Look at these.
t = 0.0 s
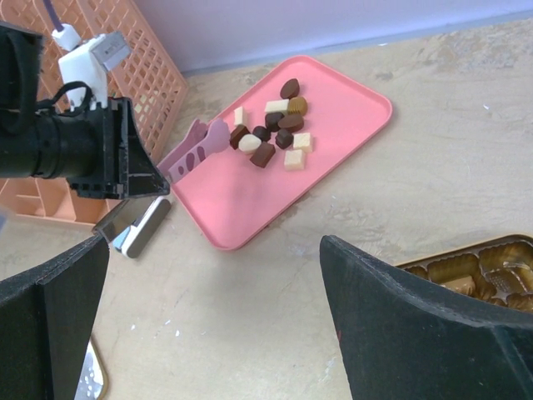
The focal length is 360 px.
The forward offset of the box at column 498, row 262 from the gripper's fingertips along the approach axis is 0.078 metres.
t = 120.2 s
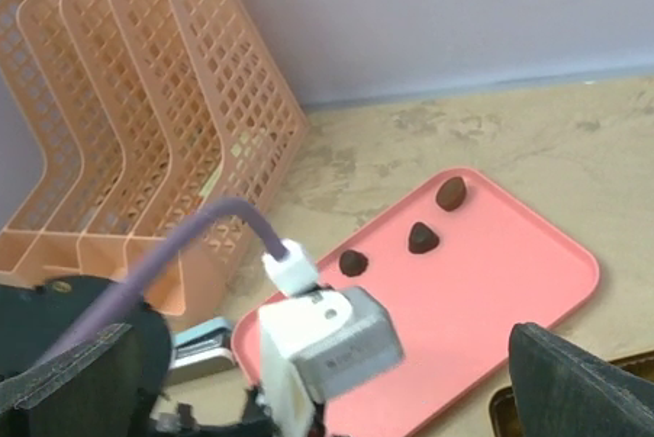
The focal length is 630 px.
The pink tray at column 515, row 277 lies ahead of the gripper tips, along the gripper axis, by 0.263 metres.
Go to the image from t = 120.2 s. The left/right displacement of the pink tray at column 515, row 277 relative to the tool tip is 0.166 metres to the right.
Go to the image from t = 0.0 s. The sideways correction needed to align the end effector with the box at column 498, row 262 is 0.254 metres to the right.
